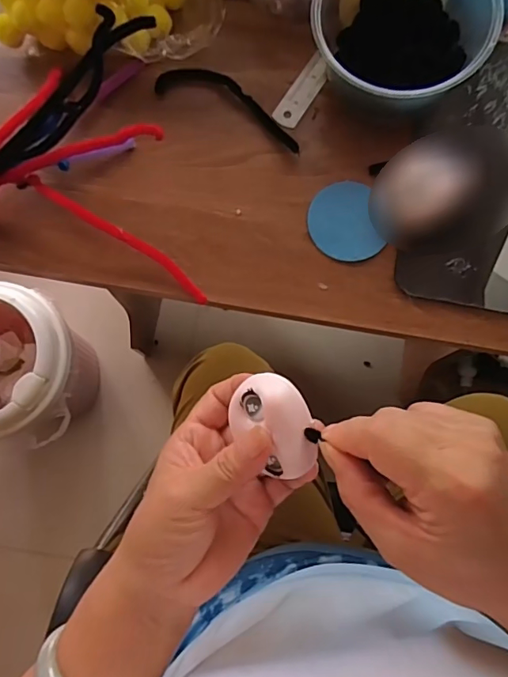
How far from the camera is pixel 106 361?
1012mm

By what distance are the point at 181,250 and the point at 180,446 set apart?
0.135 meters

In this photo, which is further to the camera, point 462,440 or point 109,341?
point 109,341

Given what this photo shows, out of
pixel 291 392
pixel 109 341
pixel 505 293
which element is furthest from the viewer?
pixel 109 341

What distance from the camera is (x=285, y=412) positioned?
247mm

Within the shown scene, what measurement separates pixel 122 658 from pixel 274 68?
0.397 metres

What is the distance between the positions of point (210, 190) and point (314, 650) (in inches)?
11.52

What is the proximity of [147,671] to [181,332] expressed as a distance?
0.817 m

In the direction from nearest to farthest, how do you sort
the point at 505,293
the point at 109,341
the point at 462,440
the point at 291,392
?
the point at 462,440 < the point at 291,392 < the point at 505,293 < the point at 109,341

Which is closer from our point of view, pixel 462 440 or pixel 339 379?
pixel 462 440

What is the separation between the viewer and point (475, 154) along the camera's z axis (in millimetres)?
344

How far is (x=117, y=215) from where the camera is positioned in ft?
1.101

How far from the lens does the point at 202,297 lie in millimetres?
328

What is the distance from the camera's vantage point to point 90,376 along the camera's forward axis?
3.277 feet

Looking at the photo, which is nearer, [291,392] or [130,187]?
[291,392]

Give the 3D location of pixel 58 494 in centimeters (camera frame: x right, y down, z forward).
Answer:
(-41.1, 32.8, 102.0)

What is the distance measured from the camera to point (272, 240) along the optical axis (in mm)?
339

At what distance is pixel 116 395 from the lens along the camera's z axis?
3.381ft

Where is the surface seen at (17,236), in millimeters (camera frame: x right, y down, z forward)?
(-165, -71, 339)

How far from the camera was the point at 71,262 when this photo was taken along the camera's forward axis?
1.096 feet

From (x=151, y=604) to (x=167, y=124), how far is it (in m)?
0.314

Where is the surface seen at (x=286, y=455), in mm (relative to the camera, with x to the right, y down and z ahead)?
(17, 60, 251)

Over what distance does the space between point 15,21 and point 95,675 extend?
0.414 meters
